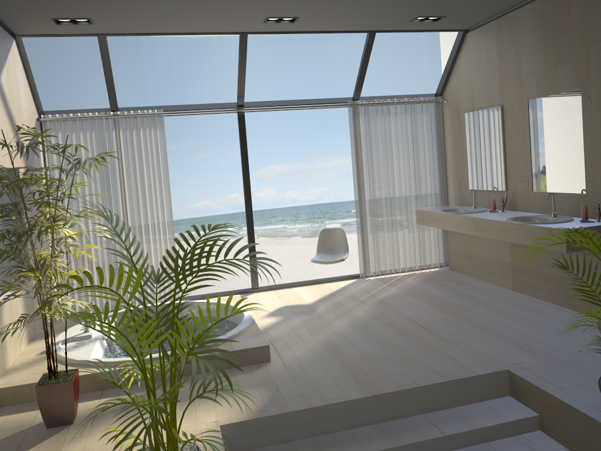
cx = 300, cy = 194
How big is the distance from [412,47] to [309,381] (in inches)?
564

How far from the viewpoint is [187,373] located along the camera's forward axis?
3.61 meters

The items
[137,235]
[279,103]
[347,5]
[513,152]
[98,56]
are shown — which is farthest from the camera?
[98,56]

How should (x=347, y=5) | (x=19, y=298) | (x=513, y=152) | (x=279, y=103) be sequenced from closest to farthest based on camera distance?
(x=19, y=298) < (x=347, y=5) < (x=513, y=152) < (x=279, y=103)

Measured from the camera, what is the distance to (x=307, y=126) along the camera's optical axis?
16267 millimetres

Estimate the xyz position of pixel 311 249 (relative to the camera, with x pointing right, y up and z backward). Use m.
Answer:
(0.36, -1.76, -16.48)

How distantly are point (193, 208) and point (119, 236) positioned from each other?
45.5ft

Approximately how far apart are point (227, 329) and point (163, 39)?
12754 millimetres

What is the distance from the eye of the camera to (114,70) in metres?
14.9

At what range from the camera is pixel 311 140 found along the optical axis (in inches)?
642

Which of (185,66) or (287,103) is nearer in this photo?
(287,103)

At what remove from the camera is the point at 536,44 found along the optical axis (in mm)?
4731

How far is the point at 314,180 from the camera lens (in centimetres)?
1636

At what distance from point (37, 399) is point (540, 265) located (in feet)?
13.5

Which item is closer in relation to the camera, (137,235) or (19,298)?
(19,298)

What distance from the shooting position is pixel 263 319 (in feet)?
15.9

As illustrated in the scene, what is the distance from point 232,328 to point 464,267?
2.89 meters

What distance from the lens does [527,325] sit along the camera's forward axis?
13.5ft

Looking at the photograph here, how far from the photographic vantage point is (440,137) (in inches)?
249

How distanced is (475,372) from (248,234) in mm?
3171

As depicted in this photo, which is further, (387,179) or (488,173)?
(387,179)

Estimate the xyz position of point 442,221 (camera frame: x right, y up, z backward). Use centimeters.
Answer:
(153, -29, -559)

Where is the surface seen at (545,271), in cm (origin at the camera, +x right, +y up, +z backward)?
(221, -70, -468)
